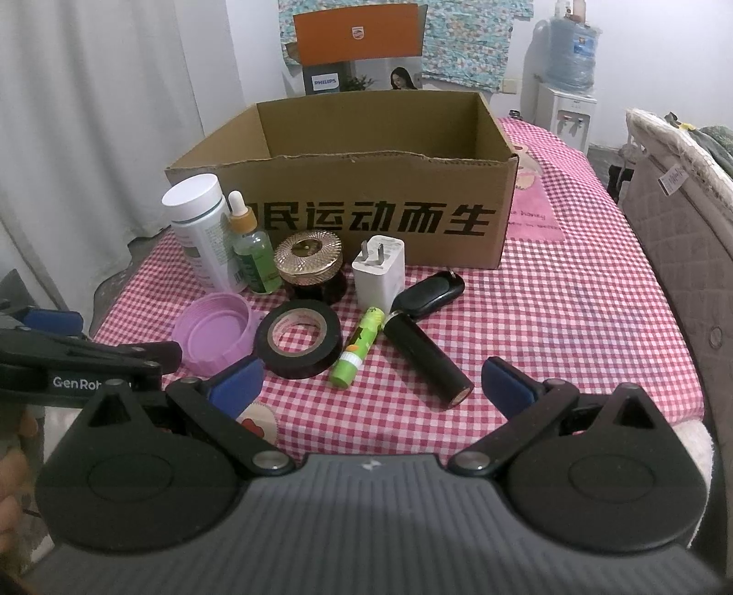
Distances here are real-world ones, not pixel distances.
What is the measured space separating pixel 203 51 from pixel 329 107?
1316 millimetres

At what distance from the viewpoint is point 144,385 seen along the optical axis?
0.13m

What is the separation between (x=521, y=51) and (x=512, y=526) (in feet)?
7.00

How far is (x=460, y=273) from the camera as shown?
1.011ft

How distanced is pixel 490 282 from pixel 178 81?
157.7cm

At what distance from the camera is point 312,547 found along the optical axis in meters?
0.04

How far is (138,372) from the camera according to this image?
5.06 inches

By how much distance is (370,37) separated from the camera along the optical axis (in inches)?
39.58

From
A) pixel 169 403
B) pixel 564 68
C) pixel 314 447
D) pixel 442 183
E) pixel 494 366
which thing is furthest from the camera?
pixel 564 68

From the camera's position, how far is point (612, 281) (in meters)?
0.28

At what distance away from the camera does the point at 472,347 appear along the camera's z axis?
251mm

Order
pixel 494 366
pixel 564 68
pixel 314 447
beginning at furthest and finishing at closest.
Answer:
pixel 564 68 → pixel 314 447 → pixel 494 366

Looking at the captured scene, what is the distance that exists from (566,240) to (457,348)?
0.643ft

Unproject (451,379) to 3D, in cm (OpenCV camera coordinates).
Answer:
(5.1, 6.3, 21.2)

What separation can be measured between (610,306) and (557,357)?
90 mm

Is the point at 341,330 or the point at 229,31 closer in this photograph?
the point at 341,330

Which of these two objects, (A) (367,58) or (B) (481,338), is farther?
(A) (367,58)

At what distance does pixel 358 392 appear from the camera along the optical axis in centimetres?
23.1

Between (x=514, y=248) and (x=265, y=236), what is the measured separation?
9.61 inches

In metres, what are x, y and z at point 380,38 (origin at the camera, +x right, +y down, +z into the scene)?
(0.024, -0.890, 1.007)

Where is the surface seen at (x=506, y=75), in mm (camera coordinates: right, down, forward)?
(768, -1202, 1598)

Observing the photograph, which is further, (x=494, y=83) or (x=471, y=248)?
(x=494, y=83)

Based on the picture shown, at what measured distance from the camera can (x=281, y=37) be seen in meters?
1.55
